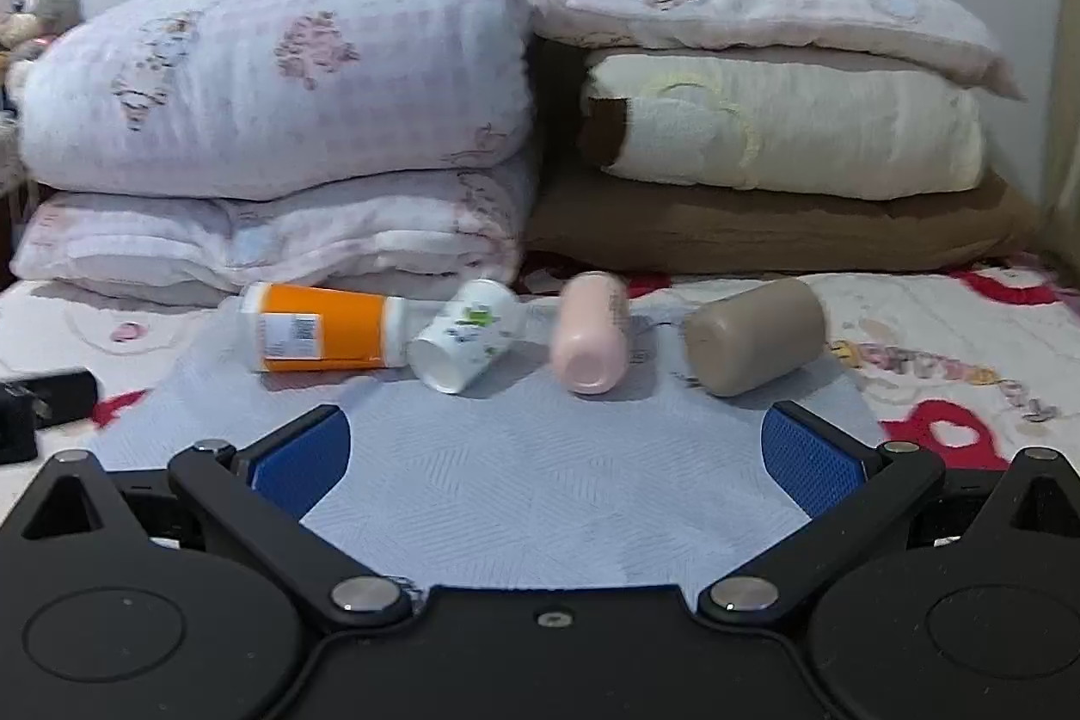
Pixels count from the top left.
Query: If you subtract the horizontal image position of the white floral cup at (466, 335) from that of the tan cup at (753, 335), measured from the left edge, is the result positive?
Result: Yes.
Query: If the arm picks up the white floral cup at (466, 335) and sets it down on the tan cup at (753, 335), is its sideways motion in the image leftward?
Result: No.
Query: Scanning the picture right to left like Arabic text, which would you reach first, the orange cup at (320, 328) or the pink cup at (590, 343)?
Result: The pink cup.
Query: Which side edge of the frame is the orange cup at (320, 328) closest to: left or right?
Result: Left.
